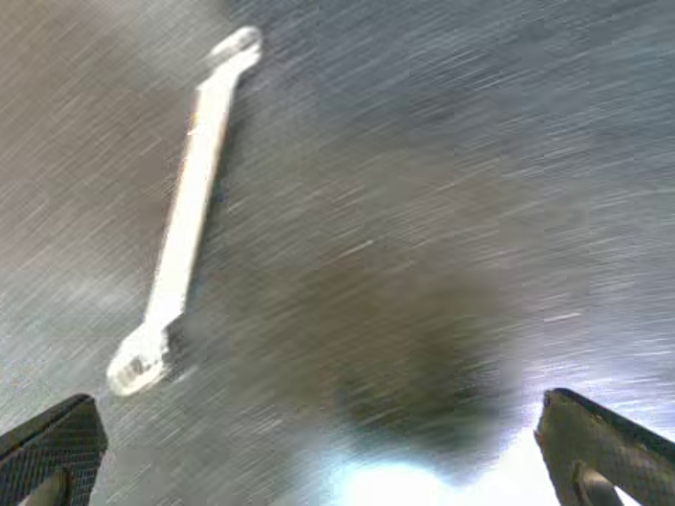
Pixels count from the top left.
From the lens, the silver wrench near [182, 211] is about 24.5 centimeters away.
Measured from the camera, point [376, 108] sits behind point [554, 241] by 3.5 centimeters.
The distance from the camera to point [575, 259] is 19.8 centimeters.
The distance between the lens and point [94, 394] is 23.0 centimeters.
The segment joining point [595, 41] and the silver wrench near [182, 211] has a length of 22.2 centimeters.
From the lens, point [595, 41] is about 22.1 centimeters away.
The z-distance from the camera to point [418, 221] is 21.7 centimeters.
